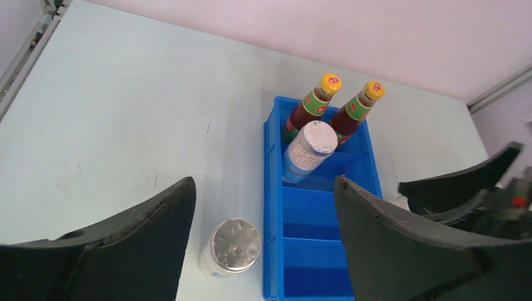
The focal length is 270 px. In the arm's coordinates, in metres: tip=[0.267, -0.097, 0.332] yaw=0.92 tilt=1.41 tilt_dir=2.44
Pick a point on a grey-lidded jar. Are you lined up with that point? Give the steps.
Grey-lidded jar: pixel (232, 248)
Going straight down, the gripper lands at: (216, 244)
Gap right in the image ~ 0.018 m
Gap up in the image ~ -0.002 m
Image right, in the arm's axes = (cos(yaw), sin(yaw)) = (cos(0.92), sin(0.92)) = (0.606, 0.796)
Image up, in the arm's axes = (-sin(yaw), cos(yaw)) = (-0.796, 0.606)
Move = gap right * image right + gap up * image up = 0.018 * (0.606, 0.796) + (-0.002) * (-0.796, 0.606) = (0.012, 0.013) m
Target = tip + move = (0.267, -0.097) + (0.012, 0.013) = (0.279, -0.084) m
Distance to move = sqrt(0.012**2 + 0.013**2) = 0.018 m
Lined up (within 0.02 m)? 0.018 < 0.02, so yes
